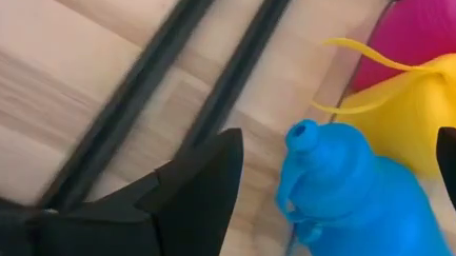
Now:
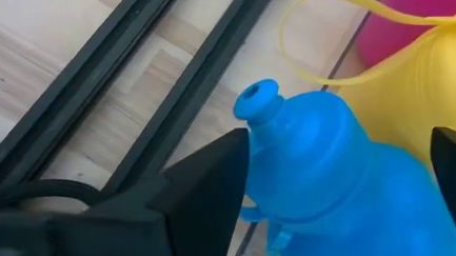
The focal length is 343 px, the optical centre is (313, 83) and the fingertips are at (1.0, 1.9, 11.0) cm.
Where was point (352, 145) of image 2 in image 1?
[367, 164]
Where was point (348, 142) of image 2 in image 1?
[364, 163]
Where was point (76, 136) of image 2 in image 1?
[113, 160]
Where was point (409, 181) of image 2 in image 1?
[406, 191]
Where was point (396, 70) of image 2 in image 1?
[391, 103]
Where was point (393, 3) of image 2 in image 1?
[383, 44]
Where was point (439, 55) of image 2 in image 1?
[423, 95]
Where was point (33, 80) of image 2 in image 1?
[73, 113]
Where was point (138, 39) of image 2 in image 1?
[164, 73]
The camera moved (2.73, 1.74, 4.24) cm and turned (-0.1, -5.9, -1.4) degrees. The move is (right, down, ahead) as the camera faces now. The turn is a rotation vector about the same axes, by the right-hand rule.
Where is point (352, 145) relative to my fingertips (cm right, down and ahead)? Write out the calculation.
In image 1: (367, 164)
Lens distortion: small
Without the rotation = (367, 164) rotated by (0.1, 5.9, 1.4) degrees = (402, 167)
Parallax in x = 402 - 352 = 50 px
Pixels from centre = 402 - 313 = 89 px
Depth = (focal length * move right - pixels from centre * move ahead) / parallax = (343 * 2.73 - 89 * 4.24) / 50 = (936.39 - 377.36) / 50 = 559.03 / 50 = 11.2 cm
Right of the camera = (x - centre x) * depth / focal length = (352 - 313) * 11.2 / 343 = 1.3 cm
Down from the camera = (y - centre y) * depth / focal length = (145 - 83) * 11.2 / 343 = 2.0 cm
Offset = (right, down, depth) - fingertips = (1.3, 2.0, 11.2) - (1.0, 1.9, 11.0) = (0.3, 0.1, 0.2) cm
Is that point where the fingertips would close? yes
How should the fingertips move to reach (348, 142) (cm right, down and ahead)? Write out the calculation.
In image 1: (364, 163)
Lens distortion: small
Without the rotation = (364, 163) rotated by (0.1, 5.9, 1.4) degrees = (399, 166)
Parallax in x = 399 - 348 = 51 px
Pixels from centre = 399 - 313 = 86 px
Depth = (focal length * move right - pixels from centre * move ahead) / parallax = (343 * 2.73 - 86 * 4.24) / 51 = (936.39 - 364.64) / 51 = 571.75 / 51 = 11.2 cm
Right of the camera = (x - centre x) * depth / focal length = (348 - 313) * 11.2 / 343 = 1.1 cm
Down from the camera = (y - centre y) * depth / focal length = (142 - 83) * 11.2 / 343 = 1.9 cm
Offset = (right, down, depth) - fingertips = (1.1, 1.9, 11.2) - (1.0, 1.9, 11.0) = (0.1, 0.0, 0.2) cm
Is that point where the fingertips would close? yes
